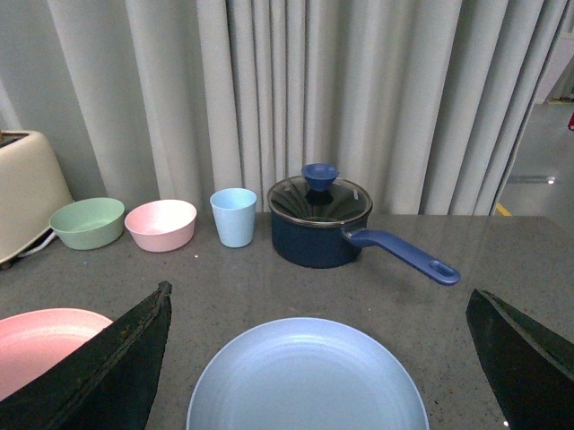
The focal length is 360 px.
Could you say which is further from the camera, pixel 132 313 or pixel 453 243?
pixel 453 243

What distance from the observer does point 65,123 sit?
2.120ft

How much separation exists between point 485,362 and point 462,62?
0.601 m

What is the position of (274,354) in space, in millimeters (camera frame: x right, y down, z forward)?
(-14, 152, 401)

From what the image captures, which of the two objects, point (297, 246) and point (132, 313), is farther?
point (297, 246)

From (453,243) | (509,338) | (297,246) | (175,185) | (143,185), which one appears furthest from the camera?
(143,185)

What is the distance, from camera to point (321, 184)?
1.790 feet

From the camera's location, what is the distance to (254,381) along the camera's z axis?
1.230ft

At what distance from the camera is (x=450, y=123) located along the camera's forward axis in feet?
2.029

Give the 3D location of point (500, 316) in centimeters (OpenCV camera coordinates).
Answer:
(5.1, 2.4, 8.5)

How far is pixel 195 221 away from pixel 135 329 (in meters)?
0.558

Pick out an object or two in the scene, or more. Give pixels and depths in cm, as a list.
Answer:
- light blue plate (305, 376): 38.2 cm
- lidded blue pot (317, 228): 51.4 cm
- pink plate (40, 345): 40.6 cm
- curtain (268, 90): 57.8 cm
- grey counter (502, 259): 58.9 cm

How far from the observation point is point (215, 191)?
2.296ft

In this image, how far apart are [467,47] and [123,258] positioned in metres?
0.641

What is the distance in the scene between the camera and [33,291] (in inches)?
20.04

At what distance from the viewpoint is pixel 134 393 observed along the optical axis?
0.262ft

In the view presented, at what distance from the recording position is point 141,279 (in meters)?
0.532

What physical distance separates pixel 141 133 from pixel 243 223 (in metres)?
0.278
